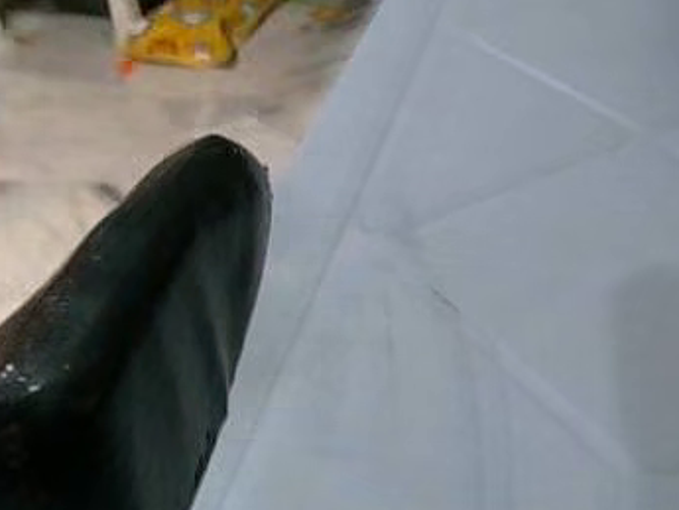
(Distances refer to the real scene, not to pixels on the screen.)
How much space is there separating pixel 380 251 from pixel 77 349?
0.173 metres

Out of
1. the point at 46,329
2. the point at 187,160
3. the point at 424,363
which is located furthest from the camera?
the point at 424,363

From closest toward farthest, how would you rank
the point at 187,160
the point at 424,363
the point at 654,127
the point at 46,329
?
the point at 46,329, the point at 187,160, the point at 424,363, the point at 654,127

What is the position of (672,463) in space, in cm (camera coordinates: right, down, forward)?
(8.0, 5.0, 19.0)

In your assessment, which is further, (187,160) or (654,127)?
(654,127)

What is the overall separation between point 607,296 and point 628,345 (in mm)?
21

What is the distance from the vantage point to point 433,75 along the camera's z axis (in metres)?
0.302

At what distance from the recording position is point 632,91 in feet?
0.981

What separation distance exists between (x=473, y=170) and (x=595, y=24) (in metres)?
0.116

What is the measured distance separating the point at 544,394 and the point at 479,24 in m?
0.187

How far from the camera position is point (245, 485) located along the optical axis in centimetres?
19.6

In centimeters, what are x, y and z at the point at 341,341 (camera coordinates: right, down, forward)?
(0.1, 2.3, 22.5)

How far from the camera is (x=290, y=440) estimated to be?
0.205 m

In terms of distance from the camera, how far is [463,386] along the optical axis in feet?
0.704

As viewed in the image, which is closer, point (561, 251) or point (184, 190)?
point (184, 190)

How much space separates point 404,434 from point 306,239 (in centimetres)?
6.2

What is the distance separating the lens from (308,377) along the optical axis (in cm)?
21.9

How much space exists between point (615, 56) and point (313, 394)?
7.75 inches

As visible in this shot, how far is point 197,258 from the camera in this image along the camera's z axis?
0.078 metres

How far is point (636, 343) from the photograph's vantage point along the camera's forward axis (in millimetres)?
219

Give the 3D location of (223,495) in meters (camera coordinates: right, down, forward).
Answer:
(-0.025, 0.053, 0.192)

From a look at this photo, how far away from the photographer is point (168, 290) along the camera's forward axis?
0.240 feet

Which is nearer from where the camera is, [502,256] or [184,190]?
[184,190]
